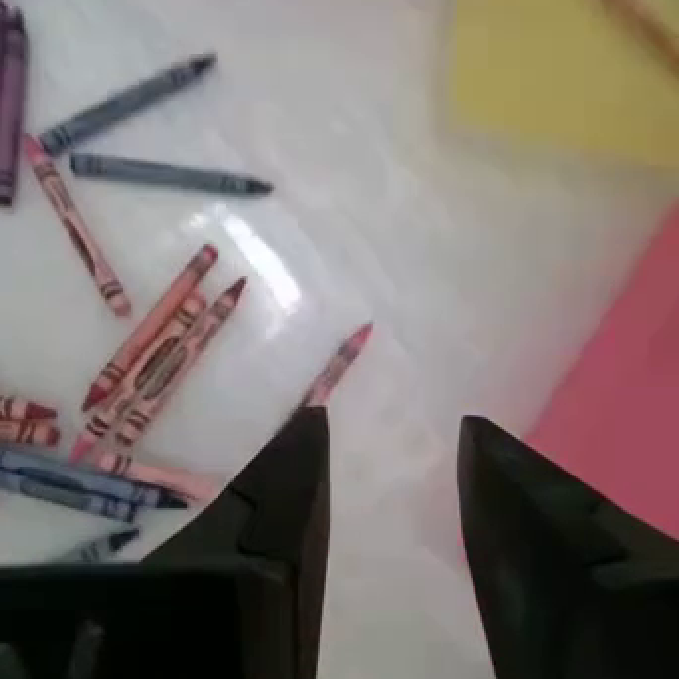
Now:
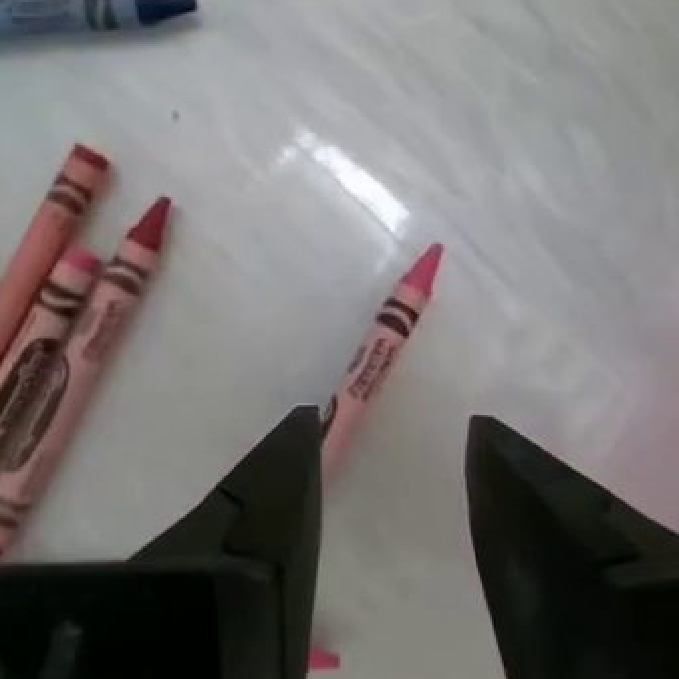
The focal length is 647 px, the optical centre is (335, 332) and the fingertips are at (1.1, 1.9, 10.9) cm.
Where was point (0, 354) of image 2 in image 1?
[150, 340]
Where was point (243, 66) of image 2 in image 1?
[289, 220]
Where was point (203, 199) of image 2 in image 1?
[261, 281]
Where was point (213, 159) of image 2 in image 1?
[268, 263]
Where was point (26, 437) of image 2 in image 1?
[158, 384]
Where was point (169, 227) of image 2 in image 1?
[243, 292]
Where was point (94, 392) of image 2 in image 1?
[192, 367]
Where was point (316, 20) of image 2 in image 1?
[325, 205]
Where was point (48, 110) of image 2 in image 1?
[192, 224]
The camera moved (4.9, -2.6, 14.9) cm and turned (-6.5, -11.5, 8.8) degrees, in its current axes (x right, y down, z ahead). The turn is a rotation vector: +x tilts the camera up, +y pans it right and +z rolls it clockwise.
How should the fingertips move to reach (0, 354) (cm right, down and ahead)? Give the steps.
In image 1: (150, 340)
Lens distortion: small
With the camera's turn undone = (150, 340) rotated by (6.5, 11.5, -8.8) degrees = (282, 285)
Shift in x = 282 - 0 = 282 px
Pixels from centre = 282 - 335 = -53 px
Depth = (focal length × move right - pixels from centre × move ahead) / shift = (647 × 4.9 - (-53) × 14.9) / 282 = (3170.3 - (-789.7)) / 282 = 3960 / 282 = 14.0 cm
Right of the camera = (x - centre x) × depth / focal length = (0 - 335) × 14.0 / 647 = -7.2 cm
Down from the camera = (y - centre y) × depth / focal length = (354 - 332) × 14.0 / 647 = 0.5 cm
From the fingertips = (right, down, depth) - fingertips = (-7.2, 0.5, 14.0) - (1.1, 1.9, 10.9) = (-8.3, -1.4, 3.1) cm
Between the fingers? no
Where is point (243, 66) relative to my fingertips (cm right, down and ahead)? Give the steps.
In image 1: (289, 220)
Lens distortion: small
With the camera's turn undone = (289, 220) rotated by (6.5, 11.5, -8.8) degrees = (397, 141)
Shift in x = 397 - 243 = 154 px
Pixels from centre = 397 - 335 = 62 px
Depth = (focal length × move right - pixels from centre × move ahead) / shift = (647 × 4.9 - 62 × 14.9) / 154 = (3170.3 - 923.8) / 154 = 2246.5 / 154 = 14.6 cm
Right of the camera = (x - centre x) × depth / focal length = (243 - 335) × 14.6 / 647 = -2.1 cm
Down from the camera = (y - centre y) × depth / focal length = (66 - 332) × 14.6 / 647 = -6.0 cm
From the fingertips = (right, down, depth) - fingertips = (-2.1, -6.0, 14.6) - (1.1, 1.9, 10.9) = (-3.2, -7.9, 3.7) cm
Between the fingers? no
